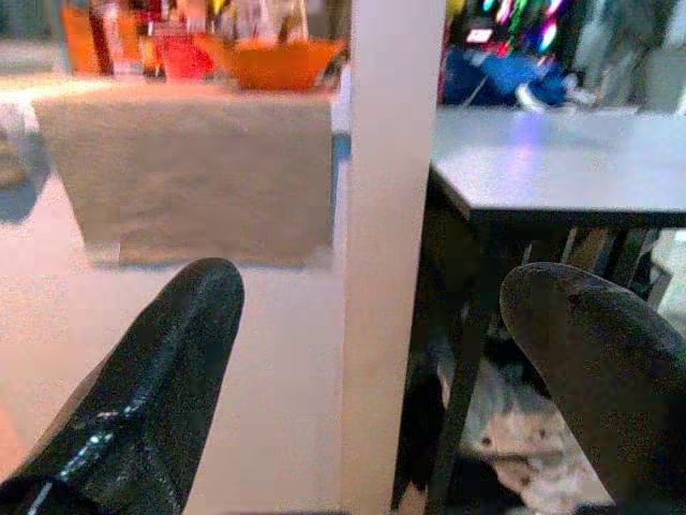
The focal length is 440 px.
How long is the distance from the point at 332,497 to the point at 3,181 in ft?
2.46

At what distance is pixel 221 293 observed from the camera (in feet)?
0.29

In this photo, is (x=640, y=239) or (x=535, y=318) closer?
(x=535, y=318)

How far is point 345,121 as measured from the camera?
1.614 feet

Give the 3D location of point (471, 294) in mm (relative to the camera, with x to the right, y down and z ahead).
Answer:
(156, 51, 523)

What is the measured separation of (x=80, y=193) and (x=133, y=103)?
13.7 cm

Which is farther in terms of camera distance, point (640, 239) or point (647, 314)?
point (640, 239)

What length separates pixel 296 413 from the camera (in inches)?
28.43

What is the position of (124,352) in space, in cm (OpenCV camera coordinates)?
(-3.2, 1.5, 6.4)

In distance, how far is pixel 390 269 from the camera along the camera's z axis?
584 millimetres

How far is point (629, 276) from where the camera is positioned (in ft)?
3.91

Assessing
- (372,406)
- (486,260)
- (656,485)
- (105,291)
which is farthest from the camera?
(372,406)

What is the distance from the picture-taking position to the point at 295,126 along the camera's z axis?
0.49 m

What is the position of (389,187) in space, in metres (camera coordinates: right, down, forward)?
(0.058, -0.080, 0.529)

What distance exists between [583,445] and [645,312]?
0.090 feet

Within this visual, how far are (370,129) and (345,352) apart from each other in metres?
0.33

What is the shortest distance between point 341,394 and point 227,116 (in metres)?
0.46

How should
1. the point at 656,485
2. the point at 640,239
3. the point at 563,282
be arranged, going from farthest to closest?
the point at 640,239 > the point at 563,282 > the point at 656,485

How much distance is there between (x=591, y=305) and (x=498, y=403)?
31.37 inches

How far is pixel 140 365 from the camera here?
6.1 cm

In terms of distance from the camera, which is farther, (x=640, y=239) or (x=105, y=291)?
(x=640, y=239)

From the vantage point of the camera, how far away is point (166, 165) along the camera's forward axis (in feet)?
1.67

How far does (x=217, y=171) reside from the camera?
0.51 metres
